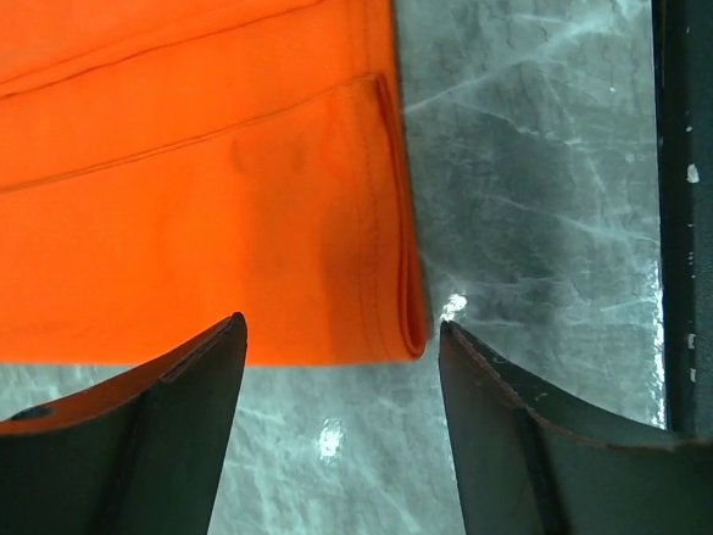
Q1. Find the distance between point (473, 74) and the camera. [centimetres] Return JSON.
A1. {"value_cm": 16.6}

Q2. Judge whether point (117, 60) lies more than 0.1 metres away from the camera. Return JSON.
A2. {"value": true}

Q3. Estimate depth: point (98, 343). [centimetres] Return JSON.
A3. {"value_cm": 25.1}

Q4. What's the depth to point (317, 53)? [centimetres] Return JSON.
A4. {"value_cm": 18.4}

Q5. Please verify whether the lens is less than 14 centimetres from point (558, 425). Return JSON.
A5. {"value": true}

